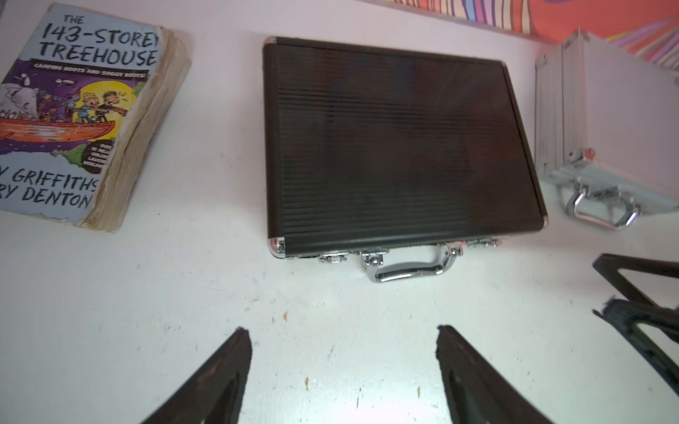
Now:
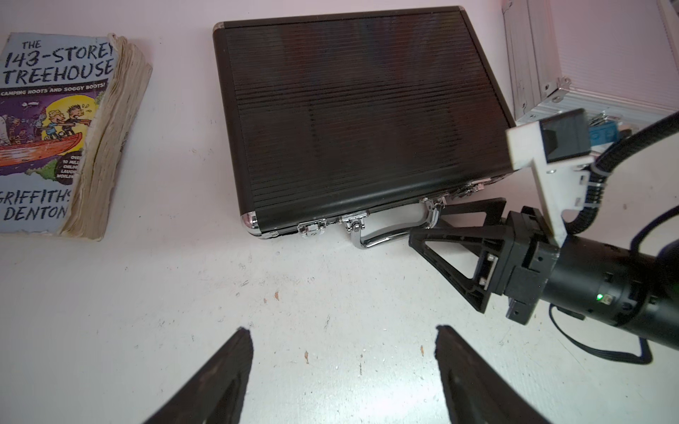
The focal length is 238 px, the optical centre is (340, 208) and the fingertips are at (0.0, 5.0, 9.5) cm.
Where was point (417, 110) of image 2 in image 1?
[449, 157]
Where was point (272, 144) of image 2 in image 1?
[308, 170]
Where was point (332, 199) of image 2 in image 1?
[360, 235]
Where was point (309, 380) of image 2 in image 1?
[306, 407]
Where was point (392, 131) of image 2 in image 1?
[424, 175]
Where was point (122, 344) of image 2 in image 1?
[124, 344]
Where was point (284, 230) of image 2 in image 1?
[305, 256]
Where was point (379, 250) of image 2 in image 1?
[390, 286]
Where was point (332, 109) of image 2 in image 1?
[369, 142]
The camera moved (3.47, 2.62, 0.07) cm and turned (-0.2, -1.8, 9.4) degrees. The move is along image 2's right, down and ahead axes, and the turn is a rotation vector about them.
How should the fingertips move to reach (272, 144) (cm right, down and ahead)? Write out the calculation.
Same point in image 1: (308, 170)
Lens distortion: small
With the camera's turn undone = (308, 170) rotated by (0.2, 1.8, -9.4) degrees = (310, 174)
Parallax in x = 310 − 272 = 38 px
Pixels from centre = 310 − 340 = -30 px
Depth = (focal length × move right − pixels from centre × move ahead) / parallax = (238 × 3.47 − (-30) × 0.07) / 38 = (825.86 − (-2.1)) / 38 = 827.96 / 38 = 21.8 cm
Right of the camera ≈ -6.2 cm
Down from the camera ≈ -5.5 cm
From the fingertips = (right, down, depth) − fingertips = (-6.2, -5.5, 21.8) − (0.0, 5.0, 9.5) = (-6.2, -10.5, 12.3) cm
If I closed now, would that point be between the fingertips? no
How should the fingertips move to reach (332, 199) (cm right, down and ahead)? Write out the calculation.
Same point in image 1: (360, 235)
Lens distortion: small
With the camera's turn undone = (360, 235) rotated by (0.2, 1.8, -9.4) degrees = (372, 230)
Parallax in x = 372 − 332 = 40 px
Pixels from centre = 372 − 340 = 32 px
Depth = (focal length × move right − pixels from centre × move ahead) / parallax = (238 × 3.47 − 32 × 0.07) / 40 = (825.86 − 2.24) / 40 = 823.62 / 40 = 20.6 cm
Right of the camera = (x − centre x) × depth / focal length = (332 − 340) × 20.6 / 238 = -0.7 cm
Down from the camera = (y − centre y) × depth / focal length = (199 − 208) × 20.6 / 238 = -0.8 cm
From the fingertips = (right, down, depth) − fingertips = (-0.7, -0.8, 20.6) − (0.0, 5.0, 9.5) = (-0.7, -5.8, 11.1) cm
If I closed now, would that point be between the fingertips? no
